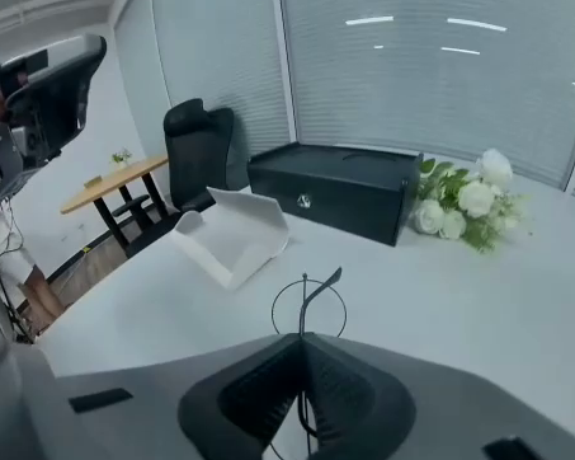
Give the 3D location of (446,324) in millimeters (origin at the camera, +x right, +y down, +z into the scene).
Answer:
(153, 91, 139)

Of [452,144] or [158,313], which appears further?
[452,144]

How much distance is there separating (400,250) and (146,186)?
1.57 meters

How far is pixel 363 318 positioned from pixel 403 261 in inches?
3.96

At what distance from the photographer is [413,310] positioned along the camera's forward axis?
6.31 inches

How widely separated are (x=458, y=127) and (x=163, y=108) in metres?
1.91

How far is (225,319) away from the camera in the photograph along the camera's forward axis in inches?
7.14

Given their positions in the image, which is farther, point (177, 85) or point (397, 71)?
point (177, 85)

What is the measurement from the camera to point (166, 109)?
1280 mm

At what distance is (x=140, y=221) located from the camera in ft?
3.36

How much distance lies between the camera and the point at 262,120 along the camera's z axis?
0.89m

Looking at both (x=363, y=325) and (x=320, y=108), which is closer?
(x=363, y=325)

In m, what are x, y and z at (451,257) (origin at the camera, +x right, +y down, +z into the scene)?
(0.220, 0.035, 0.206)

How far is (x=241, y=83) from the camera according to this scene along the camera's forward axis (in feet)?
2.71

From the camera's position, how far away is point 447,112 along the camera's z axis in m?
0.44

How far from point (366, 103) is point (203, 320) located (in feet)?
2.53

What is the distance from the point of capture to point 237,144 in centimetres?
108.6
